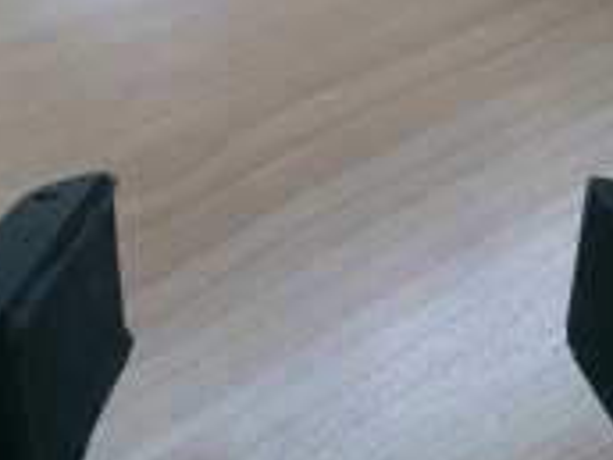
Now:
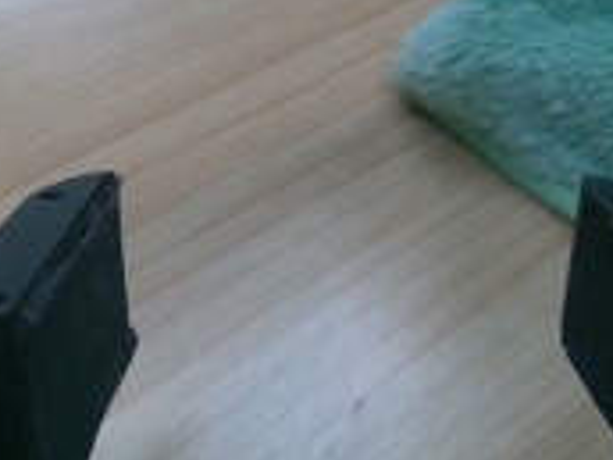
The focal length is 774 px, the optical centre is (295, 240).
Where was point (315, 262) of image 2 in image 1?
[533, 194]
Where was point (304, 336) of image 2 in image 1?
[528, 256]
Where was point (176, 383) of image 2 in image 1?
[418, 286]
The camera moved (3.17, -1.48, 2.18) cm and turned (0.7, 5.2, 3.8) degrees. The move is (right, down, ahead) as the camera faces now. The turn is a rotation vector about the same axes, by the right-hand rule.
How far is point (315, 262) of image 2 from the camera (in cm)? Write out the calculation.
In image 1: (533, 194)
Lens distortion: small
Without the rotation = (533, 194) rotated by (-0.7, -5.2, -3.8) degrees = (455, 191)
Parallax in x = 455 - 315 = 140 px
Pixels from centre = 455 - 295 = 160 px
Depth = (focal length * move right - pixels from centre * move ahead) / parallax = (774 * 3.17 - 160 * 2.18) / 140 = (2453.58 - 348.8) / 140 = 2104.78 / 140 = 15.0 cm
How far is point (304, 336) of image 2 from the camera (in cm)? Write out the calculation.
In image 1: (528, 256)
Lens distortion: small
Without the rotation = (528, 256) rotated by (-0.7, -5.2, -3.8) degrees = (454, 252)
Parallax in x = 454 - 304 = 150 px
Pixels from centre = 454 - 295 = 159 px
Depth = (focal length * move right - pixels from centre * move ahead) / parallax = (774 * 3.17 - 159 * 2.18) / 150 = (2453.58 - 346.62) / 150 = 2106.96 / 150 = 14.0 cm
